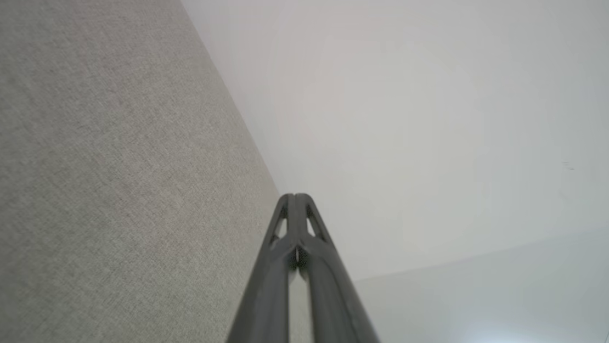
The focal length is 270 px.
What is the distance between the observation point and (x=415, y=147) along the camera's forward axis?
0.604 meters

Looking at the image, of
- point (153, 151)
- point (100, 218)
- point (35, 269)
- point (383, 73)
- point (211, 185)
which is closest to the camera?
point (35, 269)

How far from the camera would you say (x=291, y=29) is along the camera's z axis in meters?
0.507

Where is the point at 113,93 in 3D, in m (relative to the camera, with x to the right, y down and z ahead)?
(-0.139, -0.057, 0.188)

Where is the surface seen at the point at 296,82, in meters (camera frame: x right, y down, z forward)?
(-0.017, -0.188, 0.561)

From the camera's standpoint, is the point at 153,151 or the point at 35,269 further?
the point at 153,151

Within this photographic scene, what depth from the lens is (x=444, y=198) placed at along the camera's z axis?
0.664 m

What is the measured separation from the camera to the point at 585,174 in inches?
22.11

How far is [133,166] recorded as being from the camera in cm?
18.8

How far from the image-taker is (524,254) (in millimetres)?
706

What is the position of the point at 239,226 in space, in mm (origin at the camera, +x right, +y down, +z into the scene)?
(-70, 59, 292)

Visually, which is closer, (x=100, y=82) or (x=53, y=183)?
(x=53, y=183)

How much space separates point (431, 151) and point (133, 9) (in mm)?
581

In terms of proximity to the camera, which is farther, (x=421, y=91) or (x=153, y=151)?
(x=421, y=91)

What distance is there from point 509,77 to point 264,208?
487 millimetres

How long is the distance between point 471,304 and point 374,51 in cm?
71.4

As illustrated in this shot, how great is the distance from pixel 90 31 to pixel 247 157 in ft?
0.712

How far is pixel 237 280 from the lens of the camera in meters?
0.263

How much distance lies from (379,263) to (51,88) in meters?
0.842

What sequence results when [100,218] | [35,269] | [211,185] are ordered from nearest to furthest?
[35,269] → [100,218] → [211,185]

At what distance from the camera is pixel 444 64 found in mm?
494

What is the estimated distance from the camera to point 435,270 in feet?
2.571

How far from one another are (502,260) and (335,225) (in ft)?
1.472
